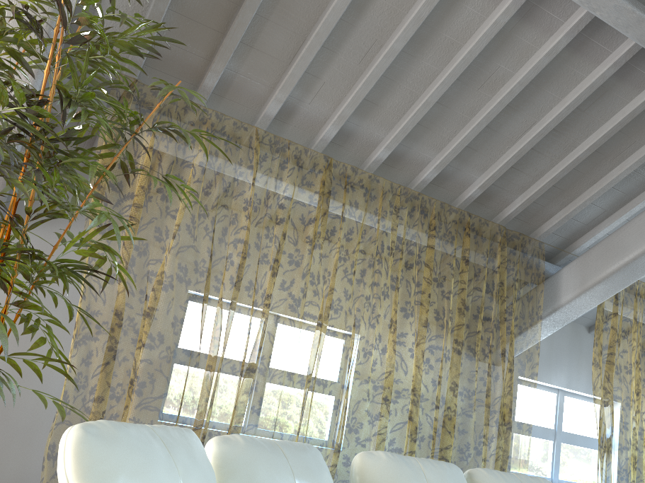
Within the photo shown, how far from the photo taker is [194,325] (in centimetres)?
851

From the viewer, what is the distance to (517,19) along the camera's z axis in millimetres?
3676

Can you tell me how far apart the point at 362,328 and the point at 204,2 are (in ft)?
20.4

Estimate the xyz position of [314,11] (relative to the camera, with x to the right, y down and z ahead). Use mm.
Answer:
(-48, -1294, 3557)

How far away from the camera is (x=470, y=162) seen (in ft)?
14.9

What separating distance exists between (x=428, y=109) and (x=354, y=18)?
81cm

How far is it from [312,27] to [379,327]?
19.6ft

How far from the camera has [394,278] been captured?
9700 millimetres

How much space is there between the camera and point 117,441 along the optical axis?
3.88 feet

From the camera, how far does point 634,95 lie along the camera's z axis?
4.17 meters

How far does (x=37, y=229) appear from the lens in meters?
4.09

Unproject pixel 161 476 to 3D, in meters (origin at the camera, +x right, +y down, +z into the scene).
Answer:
(-0.32, 0.46, 1.22)

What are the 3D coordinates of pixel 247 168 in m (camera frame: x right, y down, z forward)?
(-1.17, -1.13, 9.77)

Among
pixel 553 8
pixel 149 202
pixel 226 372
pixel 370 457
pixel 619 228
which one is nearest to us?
pixel 370 457

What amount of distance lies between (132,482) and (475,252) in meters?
8.25

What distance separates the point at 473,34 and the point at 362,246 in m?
6.13

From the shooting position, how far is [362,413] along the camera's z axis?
29.2 feet

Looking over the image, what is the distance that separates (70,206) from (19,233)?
0.25m

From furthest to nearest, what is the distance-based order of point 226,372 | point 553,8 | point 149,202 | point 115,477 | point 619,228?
point 149,202 > point 226,372 > point 619,228 > point 553,8 > point 115,477

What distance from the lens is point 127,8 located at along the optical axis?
3476 millimetres

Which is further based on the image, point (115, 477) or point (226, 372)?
point (226, 372)

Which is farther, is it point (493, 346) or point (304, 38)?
point (493, 346)

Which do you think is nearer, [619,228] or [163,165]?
[619,228]
